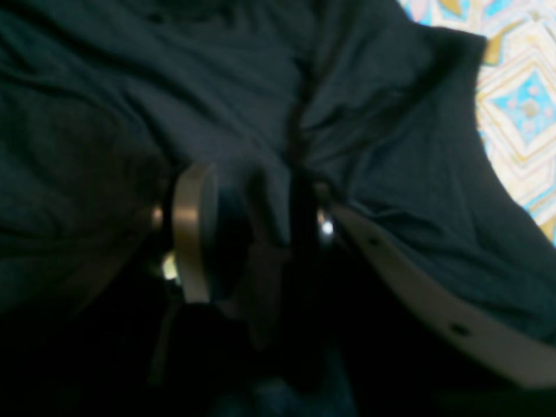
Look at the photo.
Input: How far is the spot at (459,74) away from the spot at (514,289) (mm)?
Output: 101 mm
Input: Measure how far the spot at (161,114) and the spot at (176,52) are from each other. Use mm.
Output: 30 mm
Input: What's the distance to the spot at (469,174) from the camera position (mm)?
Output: 148 mm
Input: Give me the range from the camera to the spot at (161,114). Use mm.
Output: 129 mm
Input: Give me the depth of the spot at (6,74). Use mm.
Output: 124 mm
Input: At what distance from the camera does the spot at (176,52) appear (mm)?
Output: 135 mm
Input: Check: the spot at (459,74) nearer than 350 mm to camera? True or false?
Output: True
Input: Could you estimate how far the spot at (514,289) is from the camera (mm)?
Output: 136 mm
